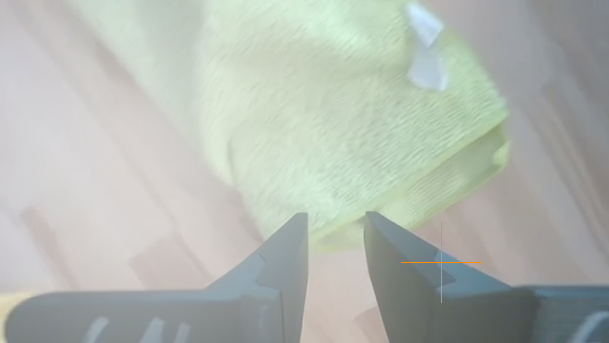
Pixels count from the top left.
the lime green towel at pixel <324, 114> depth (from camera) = 17.0 cm.
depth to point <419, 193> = 16.9 cm.
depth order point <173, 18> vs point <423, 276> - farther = Point <173, 18>.
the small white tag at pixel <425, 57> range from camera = 16.1 cm.
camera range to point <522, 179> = 16.4 cm.
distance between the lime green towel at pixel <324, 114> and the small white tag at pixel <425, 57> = 6.1 cm.
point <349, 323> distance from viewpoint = 18.0 cm.
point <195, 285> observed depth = 18.7 cm.
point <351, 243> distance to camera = 17.3 cm.
